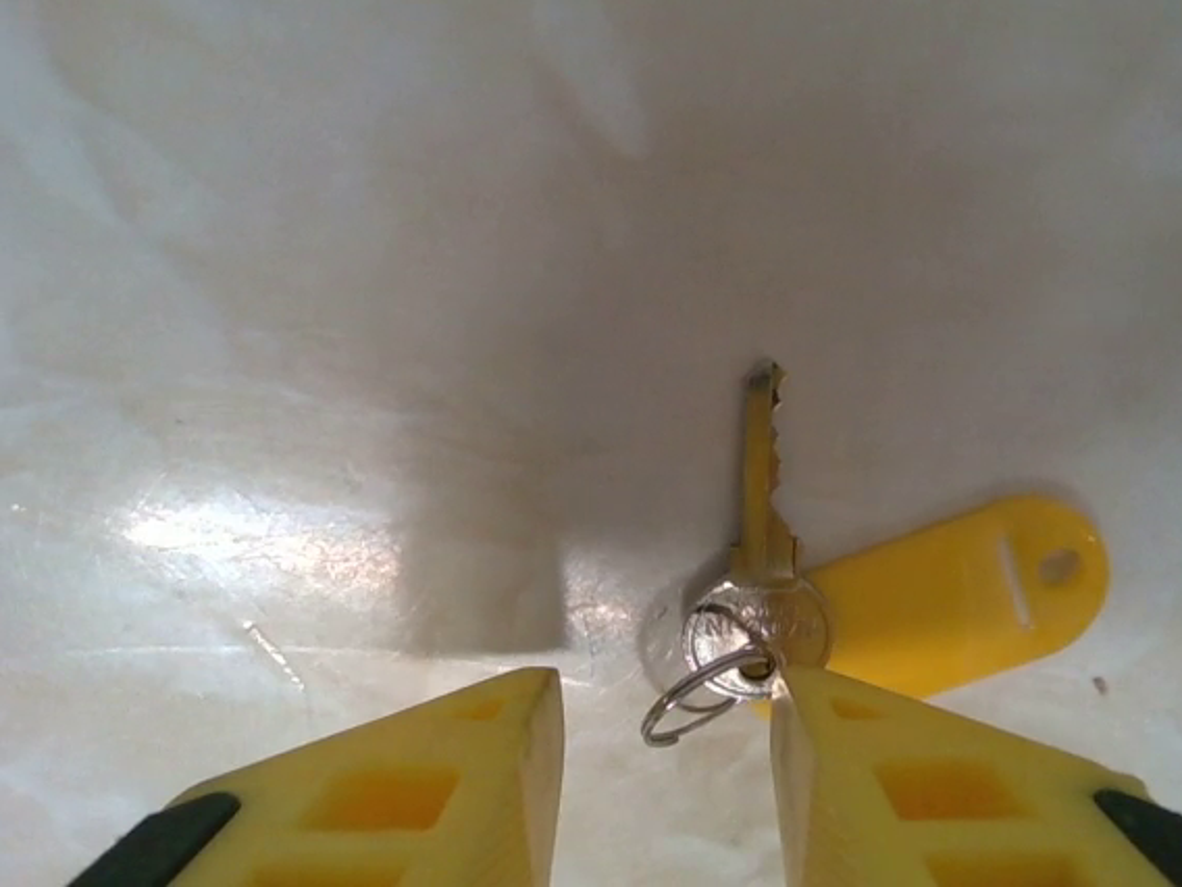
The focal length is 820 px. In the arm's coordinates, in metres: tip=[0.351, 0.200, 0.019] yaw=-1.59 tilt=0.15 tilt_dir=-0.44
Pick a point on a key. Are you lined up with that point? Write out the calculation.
Key: at (760, 492)
Where the gripper would land: (663, 649)
Error right in the picture ≈ 0.012 m
Error up in the picture ≈ 0.022 m
Picture right, in the arm's axes = (cos(yaw), sin(yaw)) = (cos(-1.59), sin(-1.59)) = (-0.019, -1.000)
Picture up, in the arm's axes = (-sin(yaw), cos(yaw)) = (1.000, -0.019)
Move = error right * picture right + error up * picture up = 0.012 * (-0.019, -1.000) + 0.022 * (1.000, -0.019) = (0.022, -0.012) m
New position = tip + move = (0.351, 0.200) + (0.022, -0.012) = (0.373, 0.188) m
Distance to move = sqrt(0.022^2 + (-0.012)^2) = 0.025 m
Lined up (within 0.02 m)? 0.025 >= 0.02, so no
